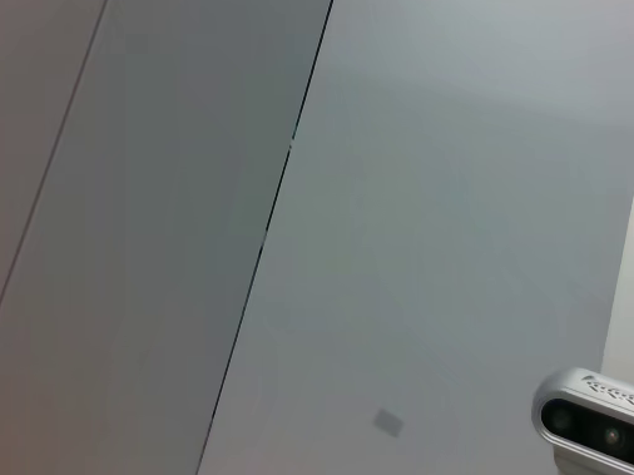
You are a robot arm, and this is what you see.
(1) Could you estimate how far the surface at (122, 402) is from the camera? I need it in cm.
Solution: 68.6 cm
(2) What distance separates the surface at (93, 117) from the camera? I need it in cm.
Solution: 56.5 cm
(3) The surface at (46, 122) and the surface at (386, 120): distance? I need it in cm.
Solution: 48.3 cm
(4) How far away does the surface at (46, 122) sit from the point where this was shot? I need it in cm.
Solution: 52.1 cm
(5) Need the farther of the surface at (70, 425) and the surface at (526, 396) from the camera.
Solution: the surface at (526, 396)
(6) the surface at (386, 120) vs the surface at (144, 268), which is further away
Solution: the surface at (386, 120)
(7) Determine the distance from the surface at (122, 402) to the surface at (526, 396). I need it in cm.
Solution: 41.4 cm
